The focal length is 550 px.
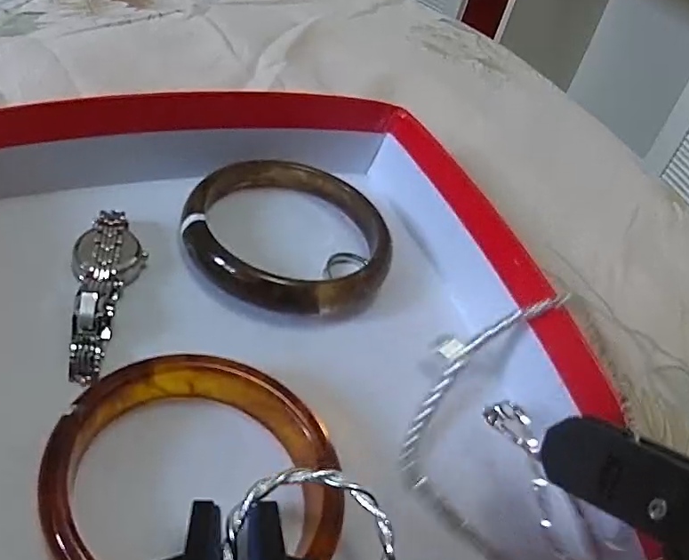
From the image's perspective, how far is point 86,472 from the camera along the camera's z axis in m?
0.118

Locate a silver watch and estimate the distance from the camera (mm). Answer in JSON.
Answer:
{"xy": [101, 283], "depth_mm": 157}

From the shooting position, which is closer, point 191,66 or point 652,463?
point 652,463

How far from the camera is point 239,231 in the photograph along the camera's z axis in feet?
0.637

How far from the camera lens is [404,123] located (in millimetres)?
229

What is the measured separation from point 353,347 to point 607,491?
0.304 feet

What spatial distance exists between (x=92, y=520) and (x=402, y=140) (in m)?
0.188

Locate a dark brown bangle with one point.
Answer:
(288, 300)

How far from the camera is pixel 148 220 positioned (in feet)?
0.603

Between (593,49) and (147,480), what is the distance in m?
1.870

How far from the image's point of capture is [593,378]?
0.163 metres

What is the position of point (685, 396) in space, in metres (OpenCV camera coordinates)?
(0.155, 0.043, 0.205)

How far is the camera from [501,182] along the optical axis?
0.863ft

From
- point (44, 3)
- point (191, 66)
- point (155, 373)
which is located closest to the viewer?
point (155, 373)

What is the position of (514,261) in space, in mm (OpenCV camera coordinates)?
(61, -8, 190)

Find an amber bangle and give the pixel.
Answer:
[66, 469]

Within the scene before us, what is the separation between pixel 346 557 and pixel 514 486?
66 mm

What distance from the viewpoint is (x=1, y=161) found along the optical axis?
0.159 m

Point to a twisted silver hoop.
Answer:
(315, 487)

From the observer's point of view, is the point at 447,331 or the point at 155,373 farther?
the point at 447,331

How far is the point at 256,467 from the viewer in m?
0.137
